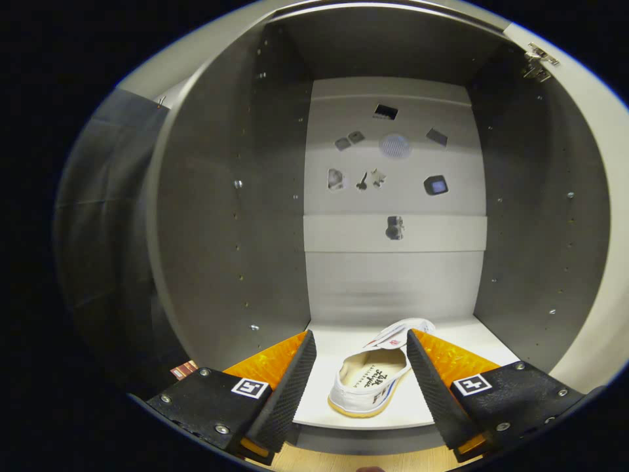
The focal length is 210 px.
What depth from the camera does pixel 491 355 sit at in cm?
18.4

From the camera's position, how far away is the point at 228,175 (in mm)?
169

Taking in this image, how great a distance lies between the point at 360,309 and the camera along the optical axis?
1.232 ft

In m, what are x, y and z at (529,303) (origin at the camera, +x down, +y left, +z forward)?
(0.101, -0.272, 0.159)

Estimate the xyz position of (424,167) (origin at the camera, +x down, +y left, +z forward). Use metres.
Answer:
(-0.144, -0.187, 0.327)

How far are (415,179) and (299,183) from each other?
20.1 centimetres

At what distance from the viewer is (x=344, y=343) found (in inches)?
12.27

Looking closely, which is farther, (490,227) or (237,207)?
(490,227)

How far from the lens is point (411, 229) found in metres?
0.34

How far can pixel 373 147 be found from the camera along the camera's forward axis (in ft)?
1.14

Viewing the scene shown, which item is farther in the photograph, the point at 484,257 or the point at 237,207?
the point at 484,257

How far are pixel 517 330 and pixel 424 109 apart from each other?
1.581ft

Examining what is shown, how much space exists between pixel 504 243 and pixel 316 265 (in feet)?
1.07

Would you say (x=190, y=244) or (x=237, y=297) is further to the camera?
(x=237, y=297)

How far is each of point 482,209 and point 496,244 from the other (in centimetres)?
8.4

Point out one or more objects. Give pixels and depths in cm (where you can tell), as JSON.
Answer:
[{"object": "back panel", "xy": [396, 275], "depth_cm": 35.2}, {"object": "pale open door", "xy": [625, 229]}, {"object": "single shoe", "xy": [371, 383]}, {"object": "metal hinge", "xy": [538, 63]}, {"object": "open shoe cabinet", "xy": [232, 216], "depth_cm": 18.0}]

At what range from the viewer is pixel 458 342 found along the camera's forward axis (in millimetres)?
248

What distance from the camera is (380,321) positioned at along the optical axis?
0.37 m
